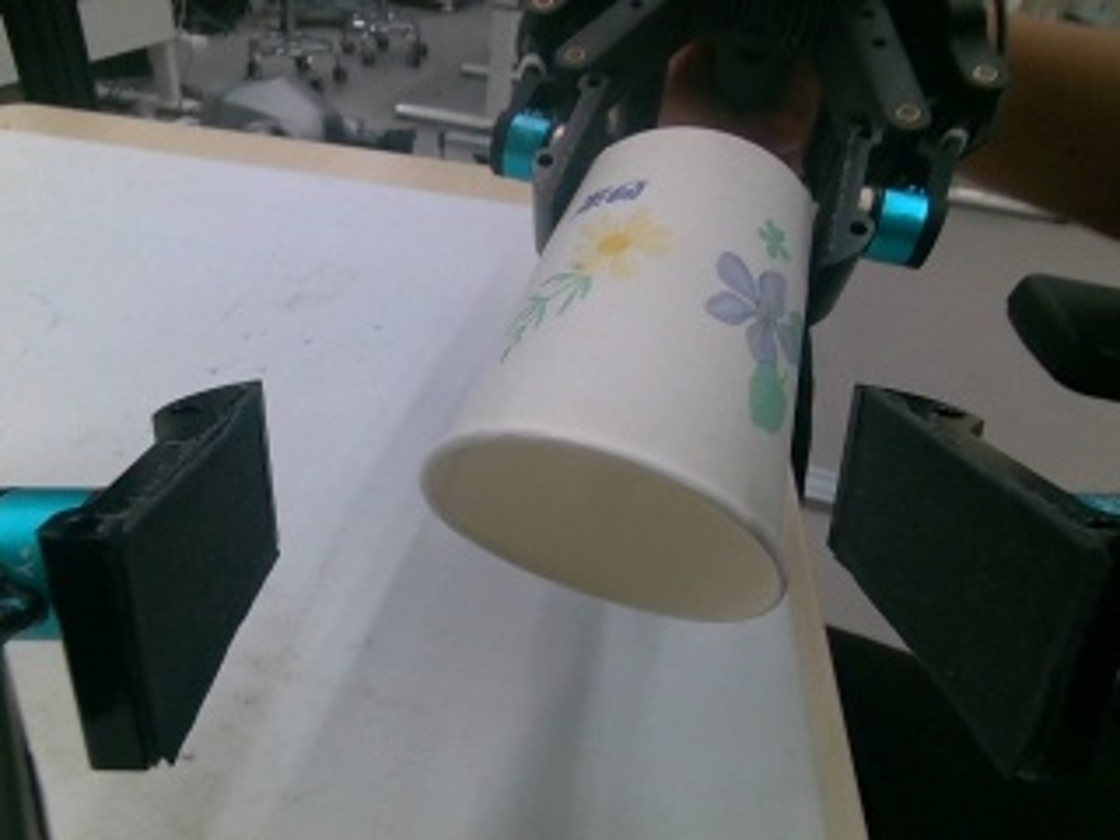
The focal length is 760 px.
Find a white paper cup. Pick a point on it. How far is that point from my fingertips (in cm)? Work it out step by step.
Where the fingertips would meet: at (551, 469), depth: about 11.4 cm
White paper cup: at (607, 467), depth: about 11.7 cm
Forward = object depth - fingertip depth = 11.7 - 11.4 = 0.3 cm
Right of the fingertips: about 0.9 cm
Down from the fingertips: about 0.0 cm
Straight-line distance = sqrt(forward^2 + right^2 + down^2) = sqrt(0.3^2 + 0.9^2 + 0.0^2) = 0.9 cm
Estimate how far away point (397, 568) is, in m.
0.23
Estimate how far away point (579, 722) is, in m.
0.20
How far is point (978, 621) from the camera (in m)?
0.08
